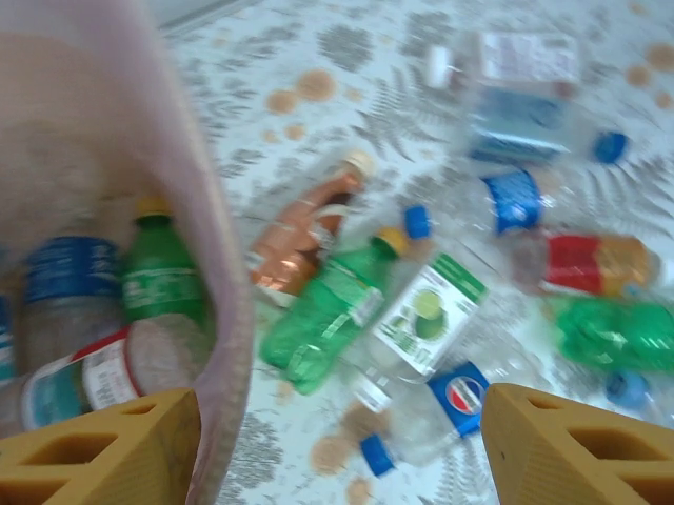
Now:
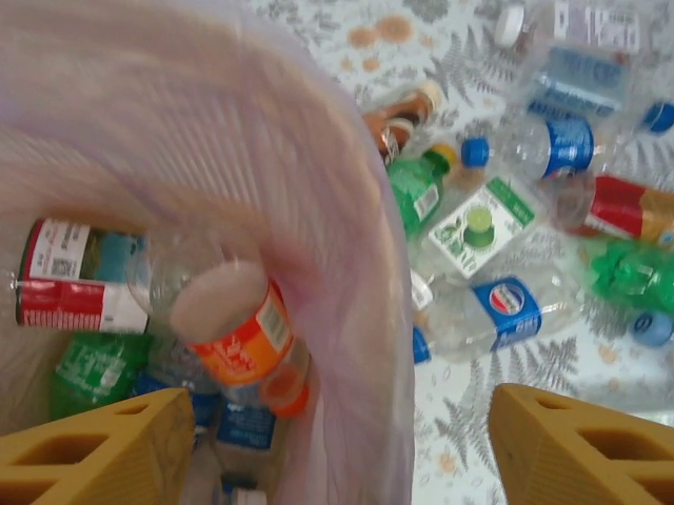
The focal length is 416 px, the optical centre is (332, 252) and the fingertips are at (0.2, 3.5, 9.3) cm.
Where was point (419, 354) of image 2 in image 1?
[383, 464]
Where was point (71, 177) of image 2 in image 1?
out of view
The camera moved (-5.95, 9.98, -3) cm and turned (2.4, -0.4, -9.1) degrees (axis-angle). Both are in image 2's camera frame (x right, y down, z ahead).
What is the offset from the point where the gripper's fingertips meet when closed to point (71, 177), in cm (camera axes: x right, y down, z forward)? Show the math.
Same point in image 1: out of view, so can't triangulate
Depth ≈ 21.3 cm
Right of the camera = (x - centre x) · depth / focal length = (71 - 332) · 21.3 / 416 = -13.4 cm
Down from the camera = (y - centre y) · depth / focal length = (177 - 252) · 21.3 / 416 = -3.8 cm
Offset = (right, down, depth) - fingertips = (-13.4, -3.8, 21.3) - (0.2, 3.5, 9.3) = (-13.6, -7.3, 12.0) cm
Between the fingers? no
